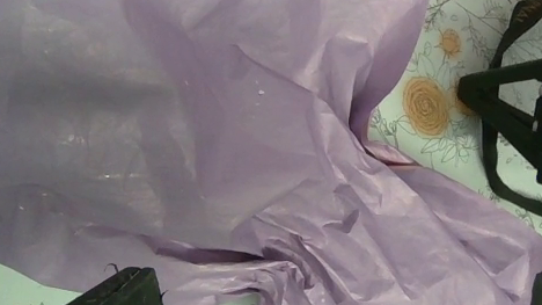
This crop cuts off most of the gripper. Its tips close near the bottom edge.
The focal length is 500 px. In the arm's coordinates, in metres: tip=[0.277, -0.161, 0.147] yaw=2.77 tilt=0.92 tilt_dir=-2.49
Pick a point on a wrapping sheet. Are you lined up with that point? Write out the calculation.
Wrapping sheet: pixel (130, 42)
Going straight down, the gripper lands at: (186, 286)
Offset right in the image ≈ -0.037 m
Offset up in the image ≈ 0.065 m
Image right, in the arm's axes = (cos(yaw), sin(yaw)) = (cos(2.77), sin(2.77)) = (-0.932, 0.363)
Image up, in the arm's axes = (-sin(yaw), cos(yaw)) = (-0.363, -0.932)
Move = offset right × image right + offset up × image up = -0.037 × (-0.932, 0.363) + 0.065 × (-0.363, -0.932) = (0.011, -0.074) m
New position = tip + move = (0.277, -0.161) + (0.011, -0.074) = (0.288, -0.235) m
Length of the move = √(0.011² + (-0.074)²) = 0.075 m
Lined up (within 0.02 m)? 0.075 ≥ 0.02, so no
